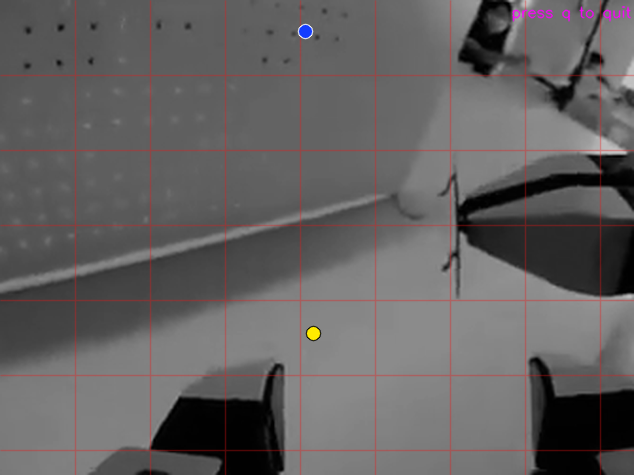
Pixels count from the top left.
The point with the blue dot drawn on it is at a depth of 33.3cm.
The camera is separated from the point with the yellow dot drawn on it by 38.0cm.
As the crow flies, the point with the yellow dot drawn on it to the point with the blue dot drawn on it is 28.2cm.
